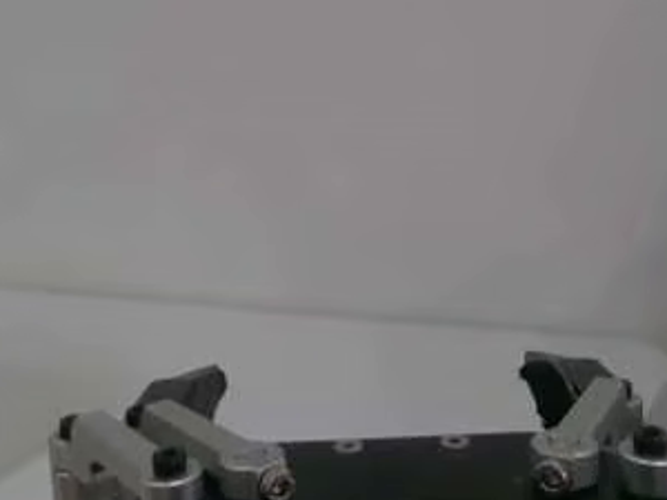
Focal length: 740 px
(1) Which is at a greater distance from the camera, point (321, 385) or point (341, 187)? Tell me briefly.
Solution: The farther one is point (341, 187).
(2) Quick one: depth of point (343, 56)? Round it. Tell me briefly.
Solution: I'd say 0.58 m.
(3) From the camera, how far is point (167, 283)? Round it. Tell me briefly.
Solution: Somewhere near 0.66 m.
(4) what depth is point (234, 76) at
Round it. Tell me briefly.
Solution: About 0.60 m.
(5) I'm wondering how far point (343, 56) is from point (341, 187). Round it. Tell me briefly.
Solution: Just about 0.11 m.
